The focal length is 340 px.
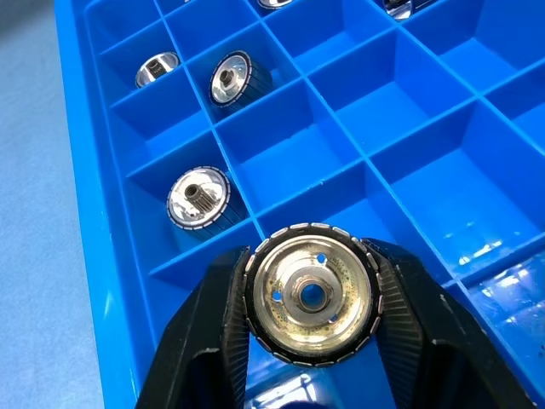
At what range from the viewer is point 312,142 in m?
0.188

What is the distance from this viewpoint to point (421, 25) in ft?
0.533

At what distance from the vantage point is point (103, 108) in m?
0.183

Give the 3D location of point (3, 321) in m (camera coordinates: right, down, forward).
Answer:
(-0.170, 0.072, 0.208)

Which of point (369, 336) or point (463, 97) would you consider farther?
point (463, 97)

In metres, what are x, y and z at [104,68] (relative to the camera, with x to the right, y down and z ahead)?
(-0.106, -0.088, 0.207)

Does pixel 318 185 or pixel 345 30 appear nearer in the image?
pixel 318 185

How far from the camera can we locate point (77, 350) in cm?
18.6

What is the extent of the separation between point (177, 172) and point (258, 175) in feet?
0.145

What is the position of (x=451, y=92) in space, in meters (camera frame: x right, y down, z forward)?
(0.079, -0.051, 0.146)

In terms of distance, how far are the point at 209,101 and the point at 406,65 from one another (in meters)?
0.110

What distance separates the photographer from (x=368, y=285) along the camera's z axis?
88 millimetres

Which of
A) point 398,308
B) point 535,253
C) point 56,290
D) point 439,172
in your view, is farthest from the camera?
point 56,290

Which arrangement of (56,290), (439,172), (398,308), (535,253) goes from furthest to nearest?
(56,290) → (439,172) → (535,253) → (398,308)

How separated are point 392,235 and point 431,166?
0.043 metres

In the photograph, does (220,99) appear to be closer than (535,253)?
No

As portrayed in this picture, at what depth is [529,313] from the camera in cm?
12.4

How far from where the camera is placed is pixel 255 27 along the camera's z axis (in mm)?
190

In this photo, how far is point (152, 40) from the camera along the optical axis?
212 mm

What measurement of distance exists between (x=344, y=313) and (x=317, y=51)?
182mm

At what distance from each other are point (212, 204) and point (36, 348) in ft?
0.470

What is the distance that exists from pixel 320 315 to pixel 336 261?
0.050 ft

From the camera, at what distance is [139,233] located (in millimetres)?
146
